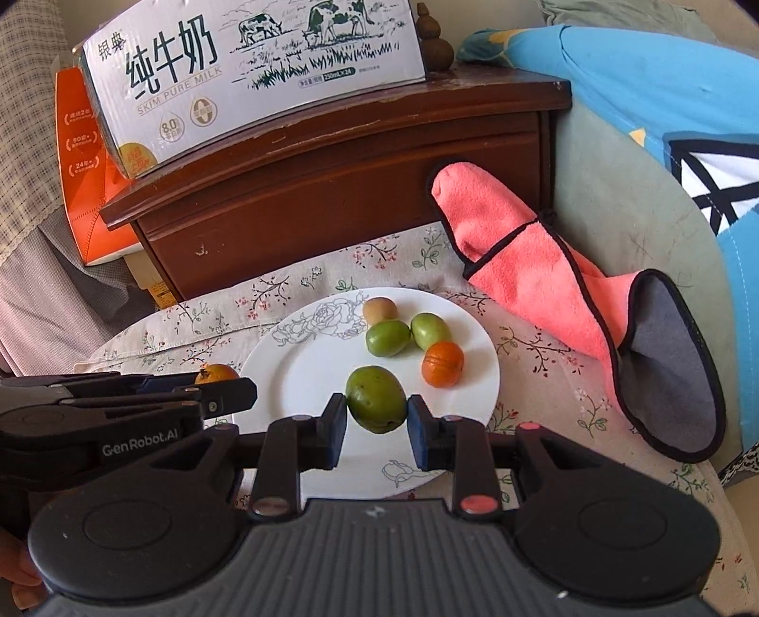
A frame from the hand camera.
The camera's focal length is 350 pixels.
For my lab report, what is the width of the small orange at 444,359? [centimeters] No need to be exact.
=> About 3 centimetres.
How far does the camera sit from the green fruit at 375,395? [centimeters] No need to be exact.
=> About 14 centimetres.
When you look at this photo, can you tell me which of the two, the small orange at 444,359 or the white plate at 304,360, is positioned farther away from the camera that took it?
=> The white plate.
